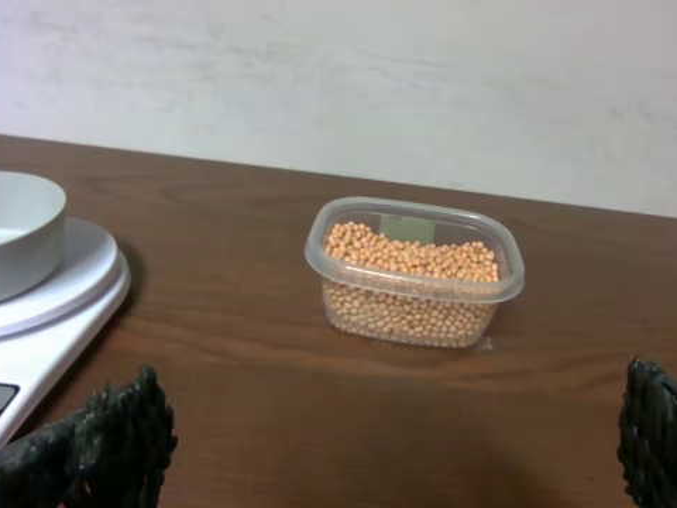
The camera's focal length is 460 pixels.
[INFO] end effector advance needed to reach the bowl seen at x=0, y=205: 23.7 centimeters
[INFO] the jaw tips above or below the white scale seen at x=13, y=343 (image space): below
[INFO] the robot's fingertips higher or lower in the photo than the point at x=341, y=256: lower
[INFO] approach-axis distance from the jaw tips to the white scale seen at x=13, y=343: 15.6 centimeters
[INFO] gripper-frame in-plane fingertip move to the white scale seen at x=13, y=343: left: 22.9 centimeters, down: 9.5 centimeters
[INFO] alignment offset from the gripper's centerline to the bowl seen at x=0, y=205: left: 28.0 centimeters, down: 3.4 centimeters
